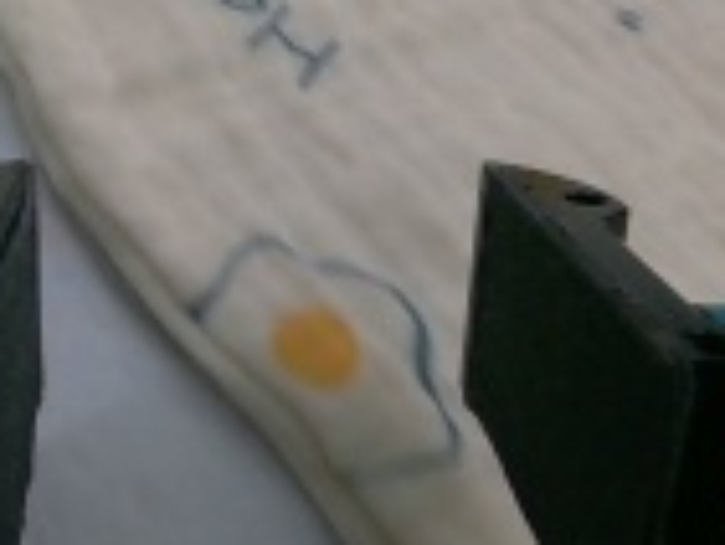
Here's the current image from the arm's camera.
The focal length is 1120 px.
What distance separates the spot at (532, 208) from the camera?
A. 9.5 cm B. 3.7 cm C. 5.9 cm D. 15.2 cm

A.

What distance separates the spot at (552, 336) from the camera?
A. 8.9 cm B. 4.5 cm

A.

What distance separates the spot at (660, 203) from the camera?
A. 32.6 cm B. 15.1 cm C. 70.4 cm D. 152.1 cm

B.

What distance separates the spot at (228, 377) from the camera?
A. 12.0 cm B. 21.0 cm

A.

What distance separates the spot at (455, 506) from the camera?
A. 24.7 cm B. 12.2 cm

B.

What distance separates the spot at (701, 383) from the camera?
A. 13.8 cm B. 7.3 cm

B.

